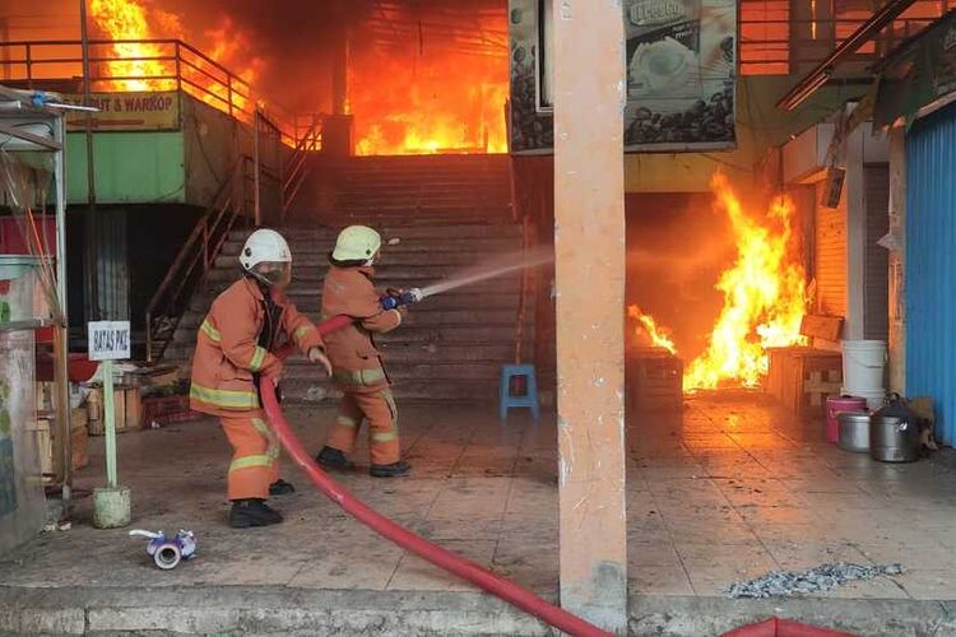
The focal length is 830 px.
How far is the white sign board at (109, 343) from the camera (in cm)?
517.2
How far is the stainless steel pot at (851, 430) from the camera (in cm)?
716.8
